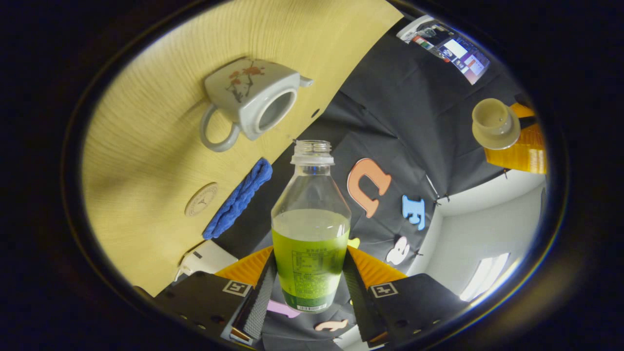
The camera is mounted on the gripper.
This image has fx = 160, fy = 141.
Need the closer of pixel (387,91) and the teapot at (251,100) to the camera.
the teapot at (251,100)
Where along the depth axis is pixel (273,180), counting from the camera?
26.9 inches
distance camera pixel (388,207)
36.8 inches
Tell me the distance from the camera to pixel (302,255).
3.7 inches
